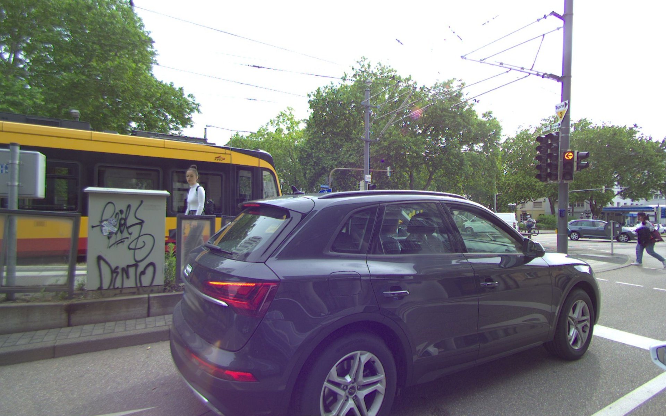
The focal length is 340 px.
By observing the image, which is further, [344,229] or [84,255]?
[84,255]

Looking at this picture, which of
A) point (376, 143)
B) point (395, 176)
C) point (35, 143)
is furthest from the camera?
point (395, 176)

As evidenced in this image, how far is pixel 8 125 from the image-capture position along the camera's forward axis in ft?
25.9

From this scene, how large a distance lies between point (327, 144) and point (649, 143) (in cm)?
5724

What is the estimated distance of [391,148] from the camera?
3592cm

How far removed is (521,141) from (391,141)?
156 ft

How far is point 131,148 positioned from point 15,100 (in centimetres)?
1690

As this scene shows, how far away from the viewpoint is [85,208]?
12.8 ft

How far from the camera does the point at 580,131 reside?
201 feet

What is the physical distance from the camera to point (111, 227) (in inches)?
159

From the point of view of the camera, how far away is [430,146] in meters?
36.5

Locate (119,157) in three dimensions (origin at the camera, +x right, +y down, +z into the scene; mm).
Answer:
(-5679, -1331, 8996)

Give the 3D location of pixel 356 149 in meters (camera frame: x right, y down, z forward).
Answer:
(2.67, -7.37, 43.11)

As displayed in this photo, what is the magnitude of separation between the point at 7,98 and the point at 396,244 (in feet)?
83.3

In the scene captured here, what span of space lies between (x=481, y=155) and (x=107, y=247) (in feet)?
143

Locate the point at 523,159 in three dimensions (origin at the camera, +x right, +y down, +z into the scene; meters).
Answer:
(40.24, -10.44, 73.03)

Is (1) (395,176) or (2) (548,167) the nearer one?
(2) (548,167)

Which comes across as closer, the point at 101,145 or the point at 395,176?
the point at 101,145

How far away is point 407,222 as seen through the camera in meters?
3.09

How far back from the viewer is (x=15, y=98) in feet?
63.4

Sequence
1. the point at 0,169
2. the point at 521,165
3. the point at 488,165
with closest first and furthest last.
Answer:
the point at 0,169, the point at 488,165, the point at 521,165

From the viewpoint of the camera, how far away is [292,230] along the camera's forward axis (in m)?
2.12

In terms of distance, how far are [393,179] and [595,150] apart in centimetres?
3631
